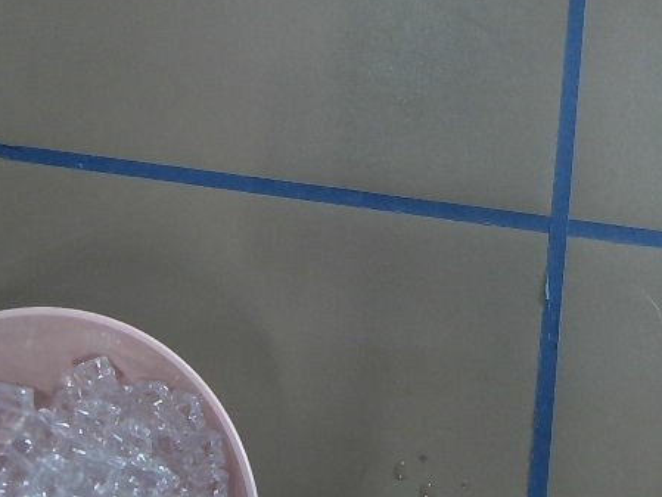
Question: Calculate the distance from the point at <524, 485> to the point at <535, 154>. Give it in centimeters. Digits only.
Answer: 18.9

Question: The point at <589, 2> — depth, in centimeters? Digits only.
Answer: 42.4

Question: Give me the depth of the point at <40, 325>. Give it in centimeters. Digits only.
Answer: 31.9

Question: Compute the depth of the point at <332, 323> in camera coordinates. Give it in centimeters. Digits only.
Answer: 39.3

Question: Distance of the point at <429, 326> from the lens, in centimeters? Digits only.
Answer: 39.0

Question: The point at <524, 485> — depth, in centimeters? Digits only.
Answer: 37.0

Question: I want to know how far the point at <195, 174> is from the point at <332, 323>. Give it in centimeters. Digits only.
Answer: 12.3

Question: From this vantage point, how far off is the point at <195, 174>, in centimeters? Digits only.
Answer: 41.6

